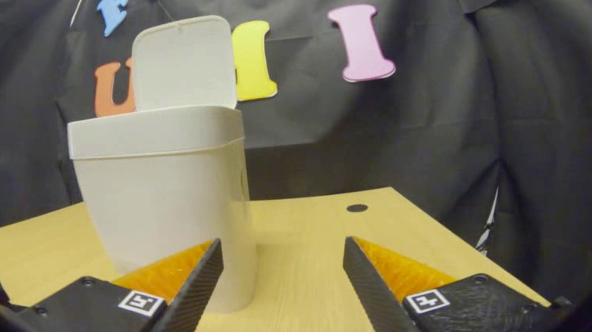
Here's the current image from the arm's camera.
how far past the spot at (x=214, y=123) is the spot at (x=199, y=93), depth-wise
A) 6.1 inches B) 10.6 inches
A) 6.1 inches
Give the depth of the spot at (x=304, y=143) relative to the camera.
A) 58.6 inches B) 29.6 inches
B) 29.6 inches
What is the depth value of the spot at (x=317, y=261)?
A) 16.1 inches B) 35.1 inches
A) 16.1 inches
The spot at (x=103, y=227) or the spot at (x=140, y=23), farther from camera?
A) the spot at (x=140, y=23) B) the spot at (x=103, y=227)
A) the spot at (x=140, y=23)
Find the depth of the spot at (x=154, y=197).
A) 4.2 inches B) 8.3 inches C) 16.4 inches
B) 8.3 inches
